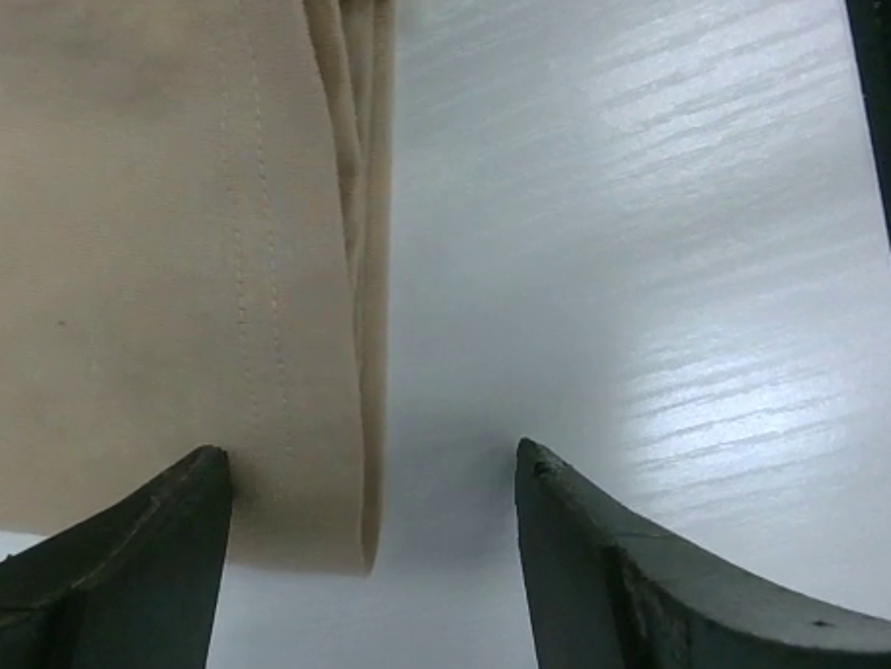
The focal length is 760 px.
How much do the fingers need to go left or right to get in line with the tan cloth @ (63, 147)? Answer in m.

Taken left-right from the claw, the tan cloth @ (63, 147) is located 0.059 m left.

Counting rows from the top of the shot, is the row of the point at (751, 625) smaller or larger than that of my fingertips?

The row number is larger for the point at (751, 625).

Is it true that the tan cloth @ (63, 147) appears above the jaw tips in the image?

Yes.

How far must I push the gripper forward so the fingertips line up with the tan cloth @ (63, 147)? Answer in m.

The forward distance from the fingertips along the gripper's axis to the tan cloth @ (63, 147) is 0.044 m.

